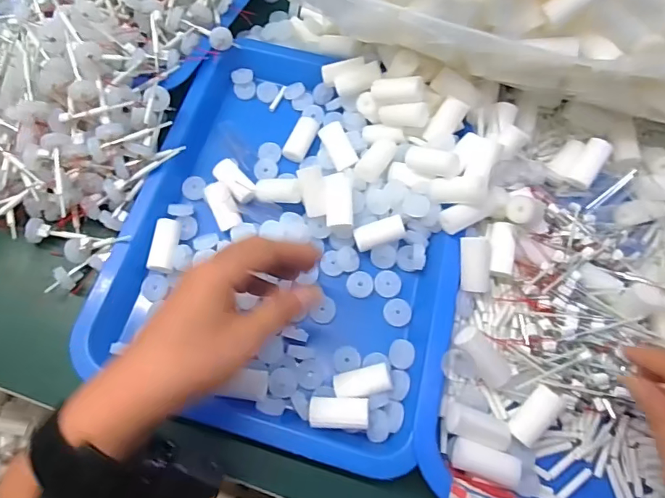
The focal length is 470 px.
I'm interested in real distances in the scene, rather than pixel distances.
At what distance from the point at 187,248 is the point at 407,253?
180mm

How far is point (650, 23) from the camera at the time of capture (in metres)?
0.321

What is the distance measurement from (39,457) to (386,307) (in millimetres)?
245

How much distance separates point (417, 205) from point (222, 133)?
7.48 inches

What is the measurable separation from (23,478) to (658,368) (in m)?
0.337

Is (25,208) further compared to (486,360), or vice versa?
(25,208)

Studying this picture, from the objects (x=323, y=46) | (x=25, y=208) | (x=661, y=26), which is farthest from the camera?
(x=323, y=46)

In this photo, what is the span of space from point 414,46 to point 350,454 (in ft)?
1.001

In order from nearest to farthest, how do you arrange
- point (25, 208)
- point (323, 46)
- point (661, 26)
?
point (661, 26)
point (25, 208)
point (323, 46)

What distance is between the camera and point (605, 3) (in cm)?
31.6

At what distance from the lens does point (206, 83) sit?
0.415m

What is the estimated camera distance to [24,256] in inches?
15.18

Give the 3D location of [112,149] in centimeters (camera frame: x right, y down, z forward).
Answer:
(-17.7, -8.1, 36.0)

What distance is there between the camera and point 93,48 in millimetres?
343

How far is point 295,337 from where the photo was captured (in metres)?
0.361

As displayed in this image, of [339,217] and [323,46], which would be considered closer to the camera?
[339,217]

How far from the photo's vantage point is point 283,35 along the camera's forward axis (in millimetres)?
447

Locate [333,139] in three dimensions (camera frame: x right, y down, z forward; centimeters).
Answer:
(0.0, -9.6, 39.7)

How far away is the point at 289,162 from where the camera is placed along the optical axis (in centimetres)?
42.1

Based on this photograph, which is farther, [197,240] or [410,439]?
[197,240]

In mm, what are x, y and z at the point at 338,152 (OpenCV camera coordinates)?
(4, -85, 399)

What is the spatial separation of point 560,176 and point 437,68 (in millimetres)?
141

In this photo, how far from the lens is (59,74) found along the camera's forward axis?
345 mm
